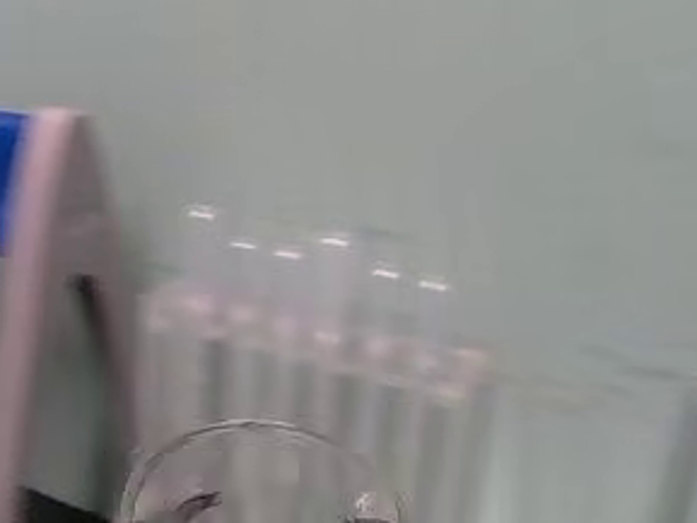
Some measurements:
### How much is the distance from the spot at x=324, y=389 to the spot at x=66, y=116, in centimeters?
17.5 centimeters.

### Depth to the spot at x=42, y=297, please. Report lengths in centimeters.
42.6 centimeters.

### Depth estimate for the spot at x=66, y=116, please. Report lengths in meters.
0.423 meters.

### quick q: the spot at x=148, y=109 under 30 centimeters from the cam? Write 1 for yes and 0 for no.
0

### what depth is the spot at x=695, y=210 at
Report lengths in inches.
16.0 inches.

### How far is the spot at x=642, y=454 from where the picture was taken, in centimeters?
44.0 centimeters.

